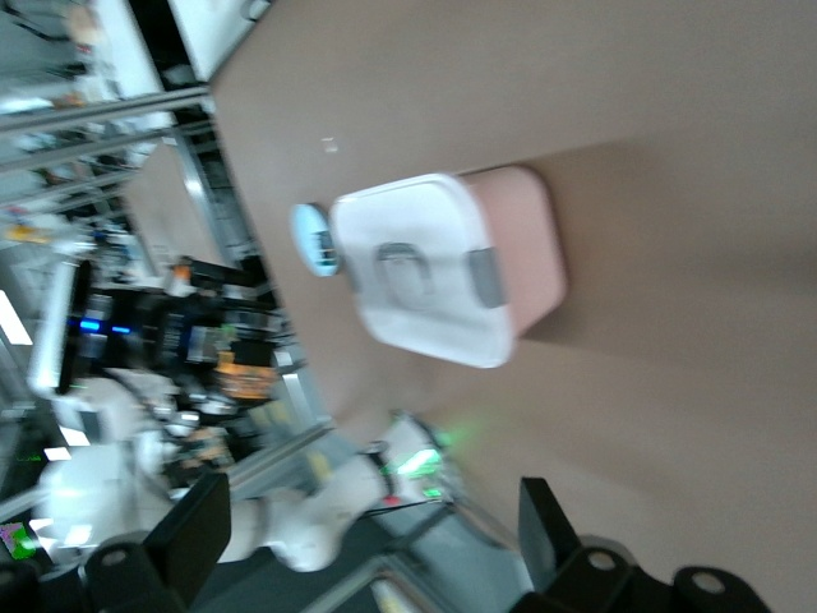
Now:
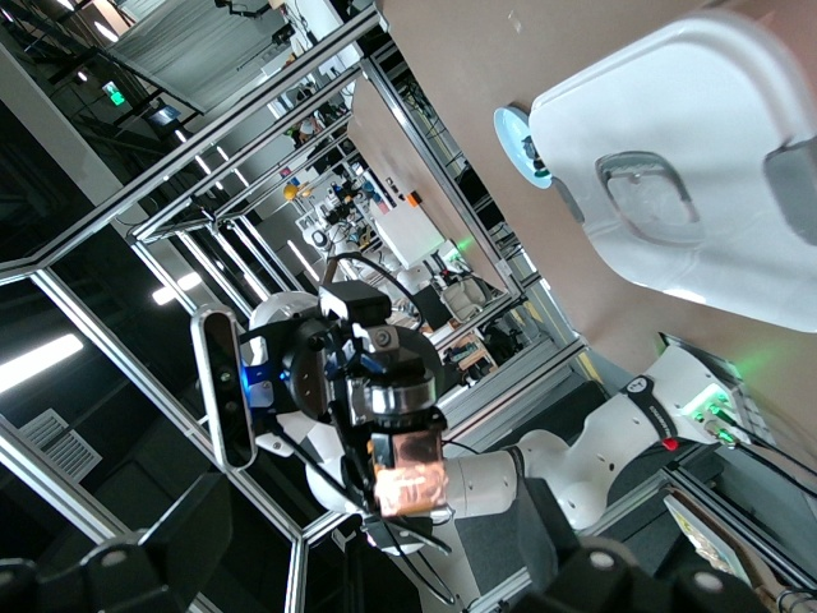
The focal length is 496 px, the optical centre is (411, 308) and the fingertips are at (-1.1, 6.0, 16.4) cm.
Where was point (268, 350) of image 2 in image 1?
[113, 309]
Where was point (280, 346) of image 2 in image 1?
[121, 308]
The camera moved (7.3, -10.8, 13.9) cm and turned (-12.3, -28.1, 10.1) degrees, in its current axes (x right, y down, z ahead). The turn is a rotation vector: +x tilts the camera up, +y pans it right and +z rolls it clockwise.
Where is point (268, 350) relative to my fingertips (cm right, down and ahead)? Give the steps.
Match in image 1: (113, 309)
Lens distortion: small
With the camera's turn undone = (113, 309) rotated by (12.3, 28.1, -10.1) degrees = (379, 233)
Parallax in y = 233 - 350 = -117 px
Pixels from centre = 233 - 308 = -75 px
Depth = (focal length * move down - pixels from centre * move ahead) / parallax = (496 * (-10.8) - (-75) * 13.9) / (-117) = (-5356.8 - (-1042.5)) / (-117) = -4314.3 / (-117) = 36.9 cm
Right of the camera = (x - centre x) * depth / focal length = (268 - 411) * 36.9 / 496 = -10.6 cm
Down from the camera = (y - centre y) * depth / focal length = (350 - 308) * 36.9 / 496 = 3.1 cm
Offset = (right, down, depth) - fingertips = (-10.6, 3.1, 36.9) - (-1.1, 6.0, 16.4) = (-9.5, -2.9, 20.5) cm
Between the fingers? no
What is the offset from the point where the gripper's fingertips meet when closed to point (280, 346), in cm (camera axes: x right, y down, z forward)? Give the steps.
Match in image 1: (121, 308)
Lens distortion: small
With the camera's turn undone = (121, 308) rotated by (12.3, 28.1, -10.1) degrees = (385, 231)
Parallax in y = 231 - 346 = -115 px
Pixels from centre = 231 - 308 = -77 px
Depth = (focal length * move down - pixels from centre * move ahead) / parallax = (496 * (-10.8) - (-77) * 13.9) / (-115) = (-5356.8 - (-1070.3)) / (-115) = -4286.5 / (-115) = 37.3 cm
Right of the camera = (x - centre x) * depth / focal length = (280 - 411) * 37.3 / 496 = -9.9 cm
Down from the camera = (y - centre y) * depth / focal length = (346 - 308) * 37.3 / 496 = 2.9 cm
Offset = (right, down, depth) - fingertips = (-9.9, 2.9, 37.3) - (-1.1, 6.0, 16.4) = (-8.8, -3.1, 20.9) cm
Between the fingers? no
